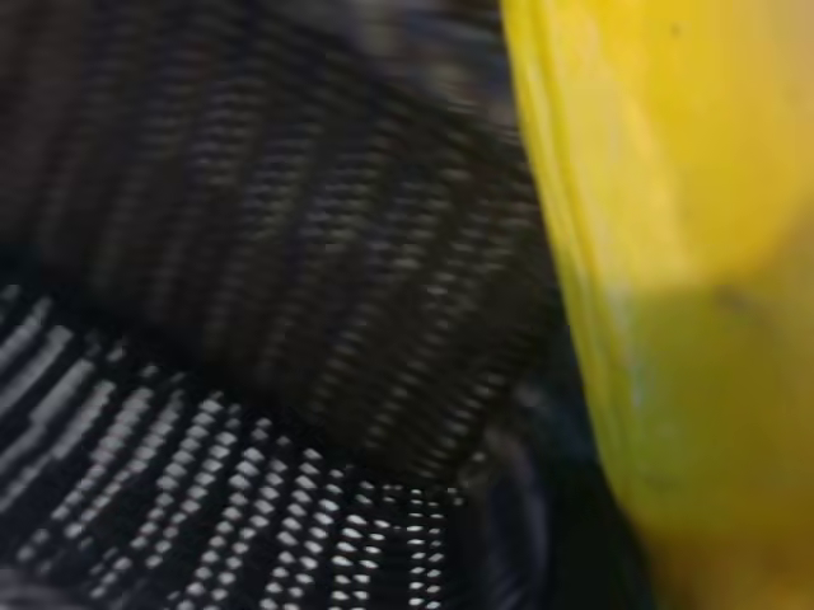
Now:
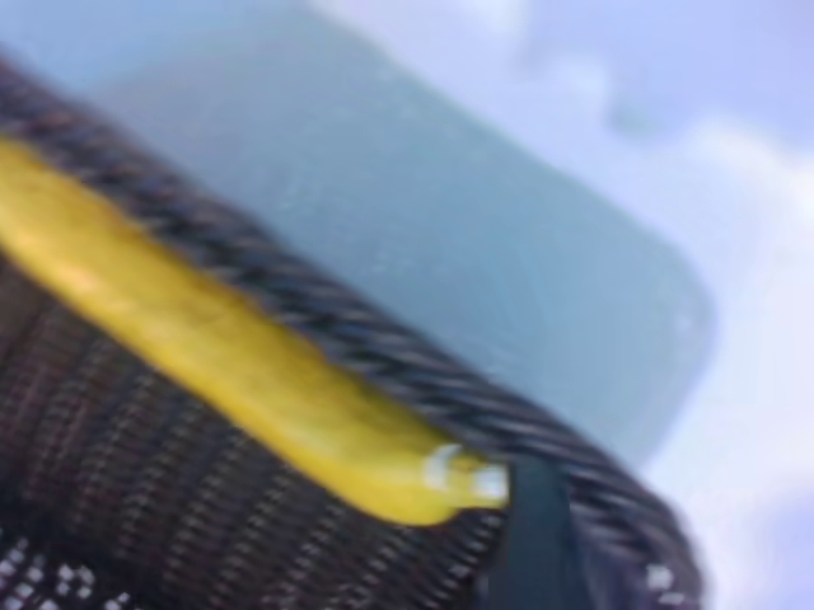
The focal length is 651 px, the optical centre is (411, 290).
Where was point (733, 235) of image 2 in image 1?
out of view
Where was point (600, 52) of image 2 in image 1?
out of view
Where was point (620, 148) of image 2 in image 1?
out of view
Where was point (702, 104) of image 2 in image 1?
out of view
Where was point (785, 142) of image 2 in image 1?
out of view
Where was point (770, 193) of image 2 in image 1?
out of view
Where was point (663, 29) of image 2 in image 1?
out of view
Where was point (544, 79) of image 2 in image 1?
out of view
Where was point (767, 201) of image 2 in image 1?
out of view
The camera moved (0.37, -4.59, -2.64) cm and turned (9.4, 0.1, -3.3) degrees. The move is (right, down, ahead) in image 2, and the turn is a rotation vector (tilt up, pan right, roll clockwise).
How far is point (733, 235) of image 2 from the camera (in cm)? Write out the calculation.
Match in image 1: out of view, so can't triangulate
Depth by eye ≈ 28.7 cm
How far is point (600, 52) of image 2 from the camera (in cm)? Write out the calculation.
Match in image 1: out of view, so can't triangulate
Depth by eye ≈ 28.9 cm
